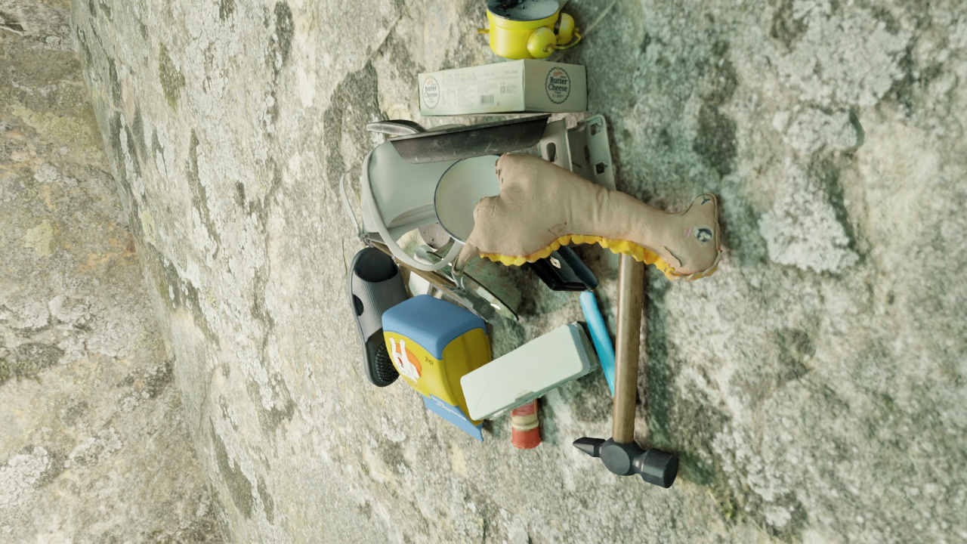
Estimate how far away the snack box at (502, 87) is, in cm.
86.5
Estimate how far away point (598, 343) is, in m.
0.852
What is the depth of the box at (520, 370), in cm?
92.2
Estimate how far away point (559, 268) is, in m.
0.837
